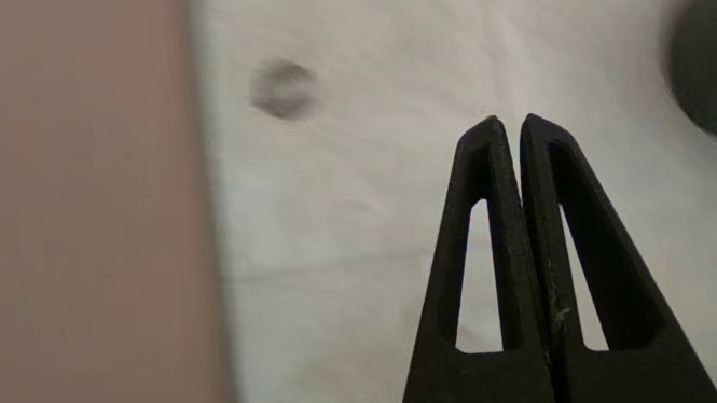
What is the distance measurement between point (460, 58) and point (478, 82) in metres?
0.03

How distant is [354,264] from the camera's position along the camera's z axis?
2.339 feet

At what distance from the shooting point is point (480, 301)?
74.6 centimetres

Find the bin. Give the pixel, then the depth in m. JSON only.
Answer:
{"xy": [714, 86], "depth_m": 0.604}

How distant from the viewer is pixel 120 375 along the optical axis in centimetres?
49.2

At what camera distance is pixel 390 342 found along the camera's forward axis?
710 millimetres

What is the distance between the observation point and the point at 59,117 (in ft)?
1.49

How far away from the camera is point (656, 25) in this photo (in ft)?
2.32

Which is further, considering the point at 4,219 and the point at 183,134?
the point at 183,134

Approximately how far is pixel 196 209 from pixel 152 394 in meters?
0.19

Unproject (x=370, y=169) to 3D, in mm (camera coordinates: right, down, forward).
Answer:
(14, -33, 715)

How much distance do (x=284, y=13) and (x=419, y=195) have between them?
23.2 cm

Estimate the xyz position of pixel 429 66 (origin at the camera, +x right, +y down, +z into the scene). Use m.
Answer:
(0.075, -0.141, 0.720)

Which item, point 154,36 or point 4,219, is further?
point 154,36

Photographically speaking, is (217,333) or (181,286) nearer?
(181,286)

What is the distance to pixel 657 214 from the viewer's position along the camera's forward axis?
2.270ft

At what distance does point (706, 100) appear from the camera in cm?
63.8

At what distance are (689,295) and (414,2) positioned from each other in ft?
1.37
